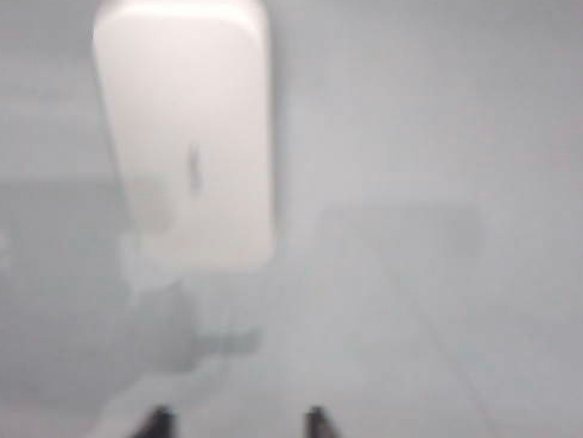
How far back from the lens is the surface at [75, 84]? Use cm. 20.2 cm
which is nearer, the surface at [213, 198] or the surface at [304, 289] the surface at [213, 198]
What is the distance between the eraser located at [191, 114] and the surface at [23, 114], measured point to point? Use cm. 7.0 cm
